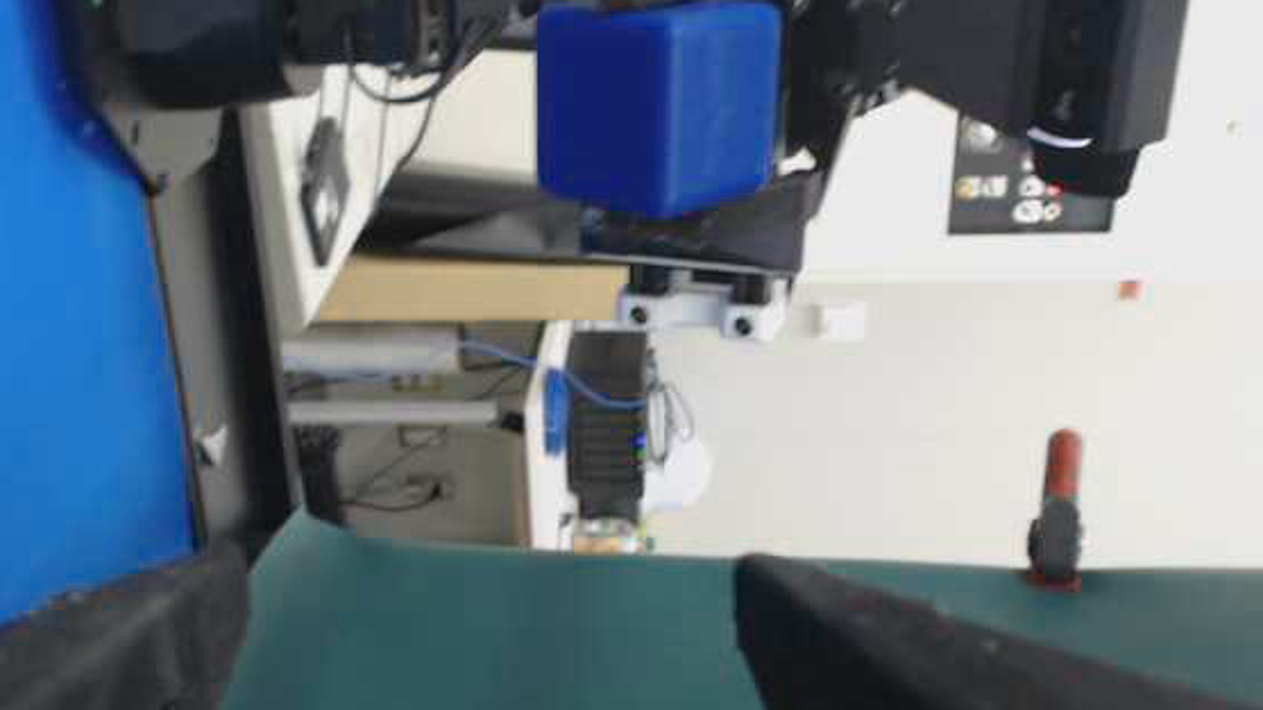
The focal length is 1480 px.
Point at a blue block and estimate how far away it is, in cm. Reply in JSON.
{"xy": [656, 98], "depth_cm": 29.5}
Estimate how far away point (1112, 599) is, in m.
0.871
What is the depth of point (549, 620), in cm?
90.5
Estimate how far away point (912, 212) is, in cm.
293.5
